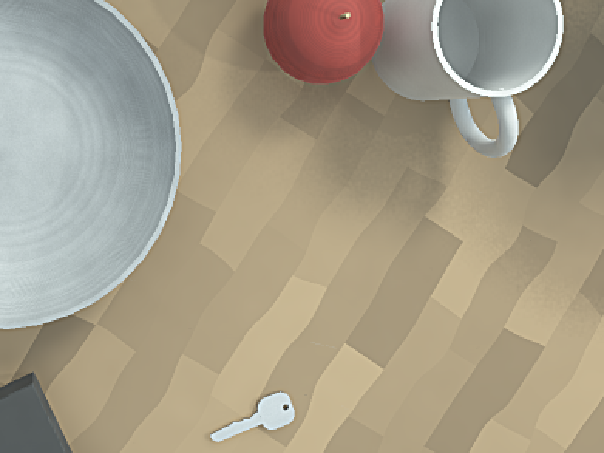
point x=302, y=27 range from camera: 0.447 m
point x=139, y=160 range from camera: 0.467 m
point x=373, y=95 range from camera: 0.524 m
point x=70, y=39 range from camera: 0.451 m
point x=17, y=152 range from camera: 0.461 m
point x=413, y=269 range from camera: 0.547 m
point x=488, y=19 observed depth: 0.519 m
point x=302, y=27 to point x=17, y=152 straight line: 0.176 m
